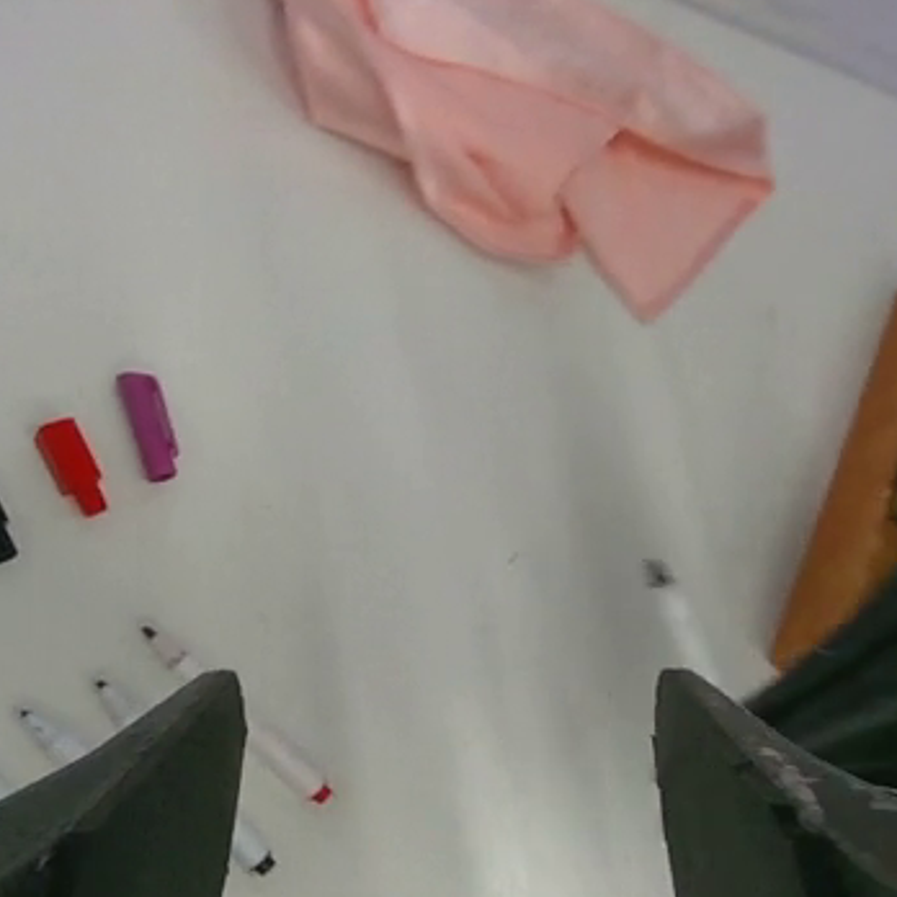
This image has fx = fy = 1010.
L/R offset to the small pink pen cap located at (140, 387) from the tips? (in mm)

Left by 113 mm

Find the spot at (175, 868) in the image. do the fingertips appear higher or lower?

Higher

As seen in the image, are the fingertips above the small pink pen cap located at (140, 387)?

No

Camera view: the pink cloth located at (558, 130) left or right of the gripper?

Right

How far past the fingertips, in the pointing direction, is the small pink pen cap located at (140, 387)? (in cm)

About 20.2 cm

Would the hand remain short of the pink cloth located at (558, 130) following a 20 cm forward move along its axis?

Yes

